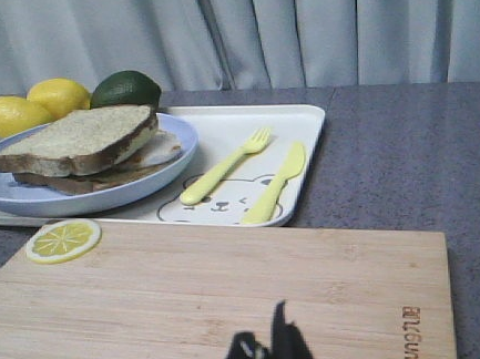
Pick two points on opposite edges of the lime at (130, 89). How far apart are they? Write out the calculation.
Real size ~ 7.5 cm
Opposite edges: (95, 89), (160, 89)
Size in pixels = 160 - 95 = 65 px
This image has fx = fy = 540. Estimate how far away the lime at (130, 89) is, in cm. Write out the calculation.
Distance from the camera = focal length * real size / size in pixels = 540 * 7.5 / 65 = 62.3 cm
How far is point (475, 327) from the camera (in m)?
0.34
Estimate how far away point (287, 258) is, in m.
0.39
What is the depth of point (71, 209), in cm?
47.3
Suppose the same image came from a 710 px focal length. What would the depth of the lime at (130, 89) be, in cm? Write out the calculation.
Distance from the camera = focal length * real size / size in pixels = 710 * 7.5 / 65 = 81.9 cm
